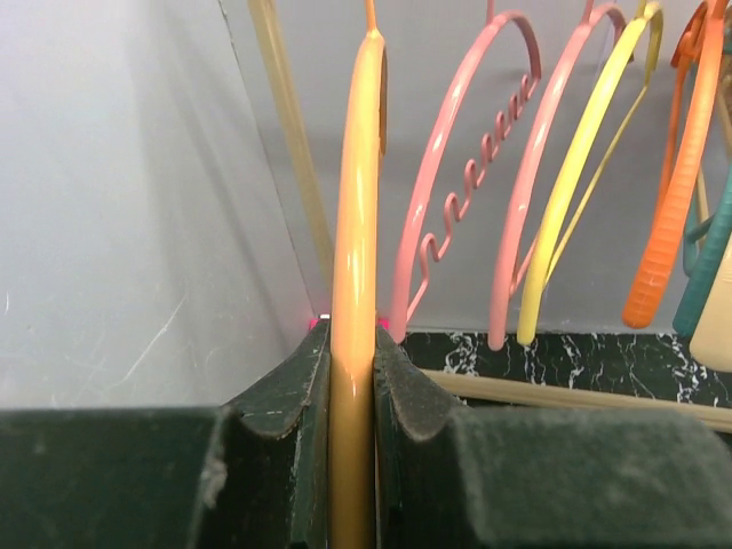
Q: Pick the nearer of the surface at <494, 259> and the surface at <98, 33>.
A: the surface at <98, 33>
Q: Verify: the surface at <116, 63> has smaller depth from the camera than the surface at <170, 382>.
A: yes
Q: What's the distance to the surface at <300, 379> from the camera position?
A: 0.095 meters
